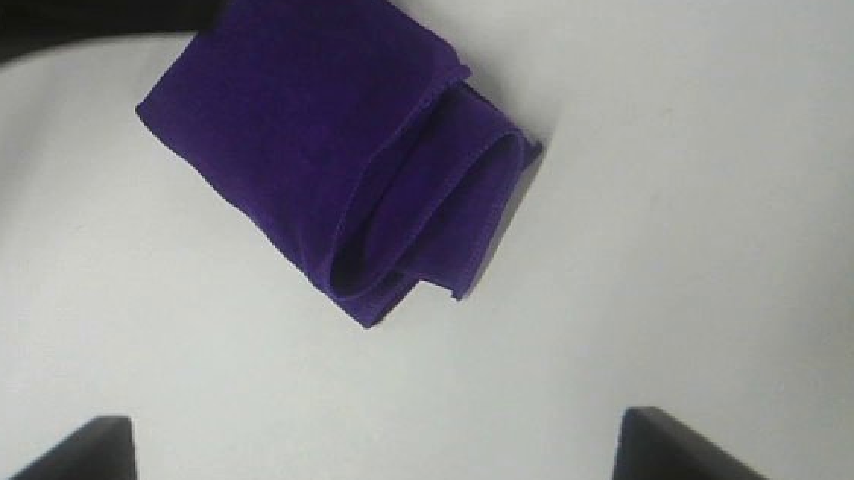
**What is the two-direction offset between the gripper axis and the towel located at (x=325, y=113)?**
1.5 cm left and 1.6 cm up

**tcp to the towel located at (x=325, y=113) along the approach axis, how far**
24.7 cm

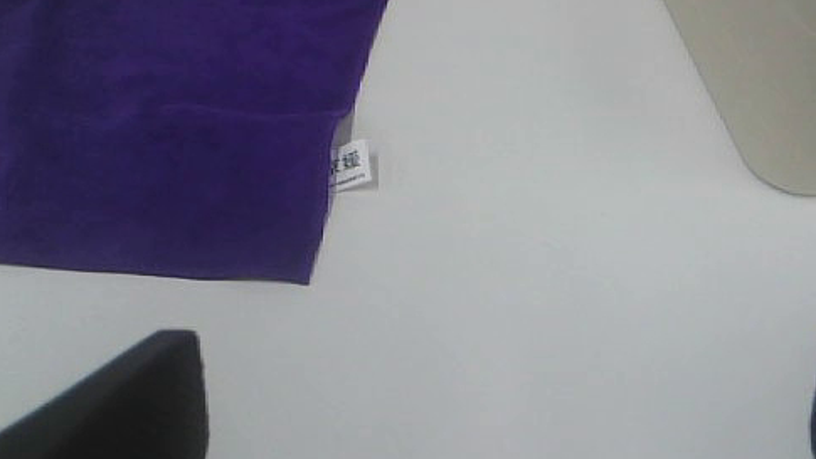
**tcp to the towel located at (x=172, y=32) along the approach axis, how far**
40.2 cm

